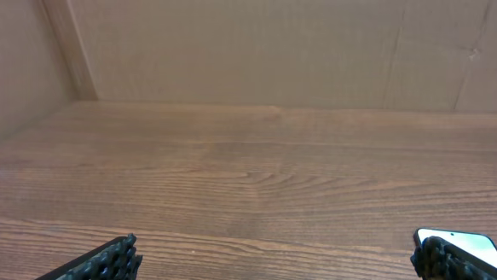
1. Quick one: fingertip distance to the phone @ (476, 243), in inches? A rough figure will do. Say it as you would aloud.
Twelve inches
